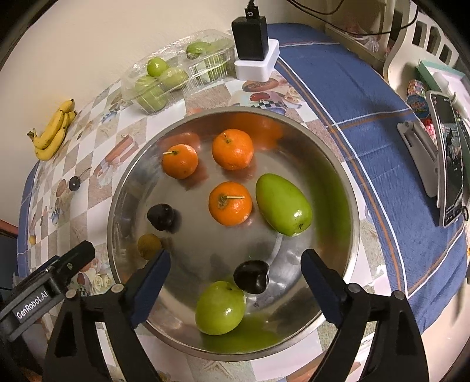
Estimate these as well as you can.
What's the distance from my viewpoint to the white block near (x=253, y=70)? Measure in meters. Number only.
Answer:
0.202
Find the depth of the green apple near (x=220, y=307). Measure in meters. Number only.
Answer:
0.113
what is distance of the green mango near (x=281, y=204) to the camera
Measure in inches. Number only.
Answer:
5.1
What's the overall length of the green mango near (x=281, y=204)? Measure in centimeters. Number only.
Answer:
5.5
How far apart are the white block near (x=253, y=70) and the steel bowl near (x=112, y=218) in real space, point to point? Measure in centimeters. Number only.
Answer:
25.8
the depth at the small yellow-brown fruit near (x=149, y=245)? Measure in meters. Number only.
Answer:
0.158
